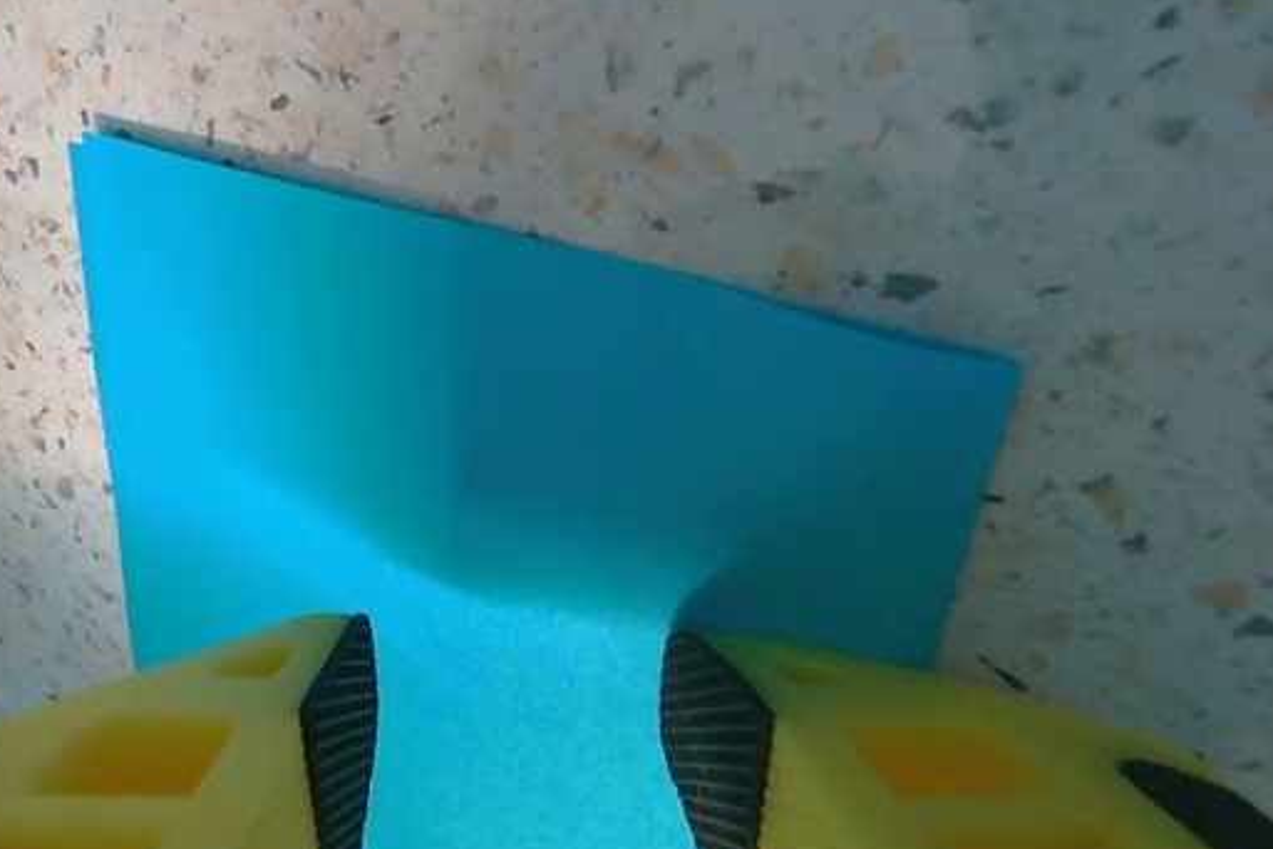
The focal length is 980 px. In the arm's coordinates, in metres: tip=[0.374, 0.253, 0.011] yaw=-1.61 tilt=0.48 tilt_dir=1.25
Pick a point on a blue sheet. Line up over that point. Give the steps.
Blue sheet: at (522, 450)
Spot straight below the gripper: (555, 635)
Error right in the picture ~ -0.003 m
Error up in the picture ~ 0.021 m
Picture right, in the arm's axes = (cos(yaw), sin(yaw)) = (cos(-1.61), sin(-1.61)) = (-0.039, -0.999)
Picture up, in the arm's axes = (-sin(yaw), cos(yaw)) = (0.999, -0.039)
Move = error right * picture right + error up * picture up = -0.003 * (-0.039, -0.999) + 0.021 * (0.999, -0.039) = (0.021, 0.002) m
Target = tip + move = (0.374, 0.253) + (0.021, 0.002) = (0.395, 0.255) m
Length of the move = sqrt(0.021**2 + 0.002**2) = 0.021 m
Lined up to begin with (within 0.02 m)? 0.021 >= 0.02, so no
